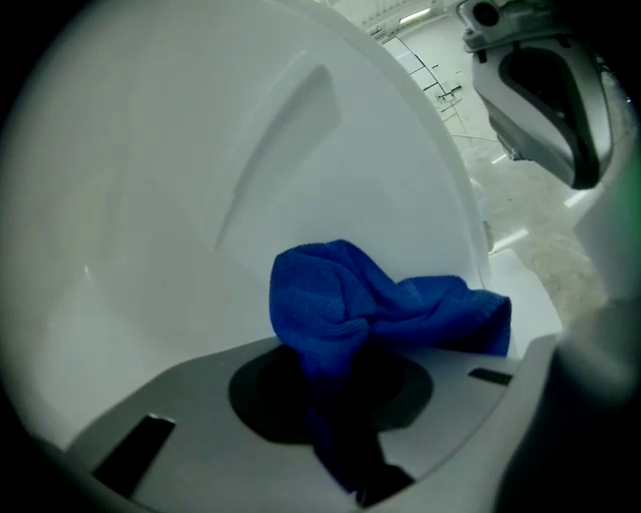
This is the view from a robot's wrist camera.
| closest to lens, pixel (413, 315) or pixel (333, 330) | pixel (333, 330) |
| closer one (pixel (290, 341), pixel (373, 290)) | pixel (290, 341) |
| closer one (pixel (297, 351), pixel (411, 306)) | pixel (297, 351) |
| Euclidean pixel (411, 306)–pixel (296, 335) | 8.1 cm |
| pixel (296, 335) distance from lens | 7.4 cm |
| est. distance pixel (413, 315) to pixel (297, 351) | 8.3 cm |
